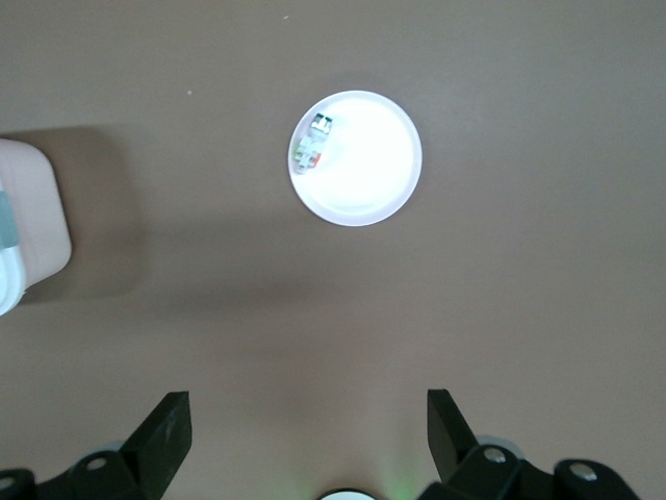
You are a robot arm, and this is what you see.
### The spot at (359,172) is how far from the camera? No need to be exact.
The distance from the camera to the spot at (359,172) is 0.58 m.

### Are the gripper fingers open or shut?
Open

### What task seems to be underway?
Picking up or placing a small item

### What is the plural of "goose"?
Geese

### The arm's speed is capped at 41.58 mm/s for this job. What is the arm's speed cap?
The arm's speed is capped at 41.58 mm/s.

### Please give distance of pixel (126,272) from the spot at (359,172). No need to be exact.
The distance from pixel (126,272) to the spot at (359,172) is 0.39 m.

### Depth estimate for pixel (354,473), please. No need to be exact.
The depth of pixel (354,473) is 0.69 m.

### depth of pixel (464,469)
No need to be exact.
The depth of pixel (464,469) is 0.10 m.

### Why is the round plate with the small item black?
That round plate is white, not black.

